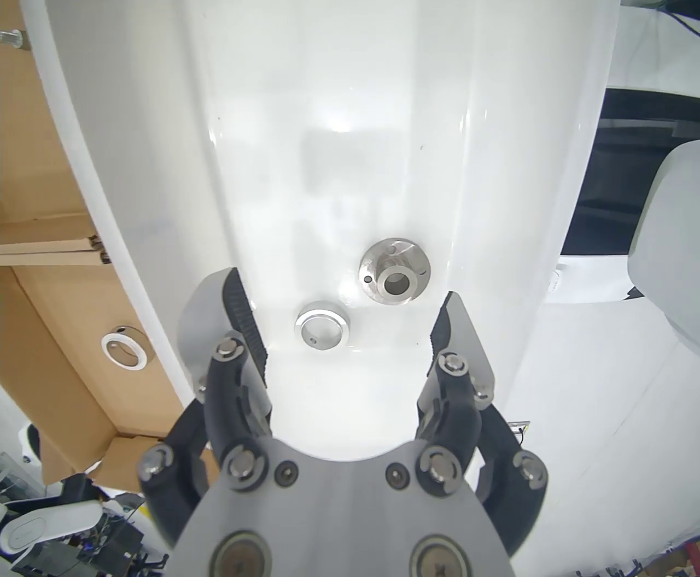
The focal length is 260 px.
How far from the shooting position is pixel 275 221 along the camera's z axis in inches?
7.83

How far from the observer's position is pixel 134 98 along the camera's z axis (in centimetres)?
15.9

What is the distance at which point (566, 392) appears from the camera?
1276 mm

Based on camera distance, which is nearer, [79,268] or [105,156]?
[105,156]

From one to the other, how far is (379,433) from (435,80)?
347 mm

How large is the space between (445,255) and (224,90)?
192 mm

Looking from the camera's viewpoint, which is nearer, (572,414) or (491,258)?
(491,258)

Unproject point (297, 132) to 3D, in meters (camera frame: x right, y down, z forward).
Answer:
(-0.029, -0.105, 0.169)

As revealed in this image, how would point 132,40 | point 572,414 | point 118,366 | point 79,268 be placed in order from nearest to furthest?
point 132,40, point 79,268, point 118,366, point 572,414

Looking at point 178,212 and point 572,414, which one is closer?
point 178,212

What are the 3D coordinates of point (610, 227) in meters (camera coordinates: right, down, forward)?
(0.558, -0.136, 0.504)

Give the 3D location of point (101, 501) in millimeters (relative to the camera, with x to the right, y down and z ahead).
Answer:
(-1298, 1133, 1269)

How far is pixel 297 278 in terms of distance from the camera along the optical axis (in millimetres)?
221

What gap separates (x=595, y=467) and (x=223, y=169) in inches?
107.20

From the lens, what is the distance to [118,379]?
0.990ft

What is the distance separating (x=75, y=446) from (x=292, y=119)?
1.534ft

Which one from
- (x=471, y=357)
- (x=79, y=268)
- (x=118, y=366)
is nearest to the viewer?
(x=471, y=357)

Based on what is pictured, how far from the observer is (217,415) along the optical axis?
0.235 feet

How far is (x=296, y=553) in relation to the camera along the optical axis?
0.048m

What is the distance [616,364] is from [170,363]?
5.735 feet

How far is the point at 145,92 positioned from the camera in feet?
0.522

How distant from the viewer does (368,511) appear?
5.4cm

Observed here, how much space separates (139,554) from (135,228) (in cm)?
472.9
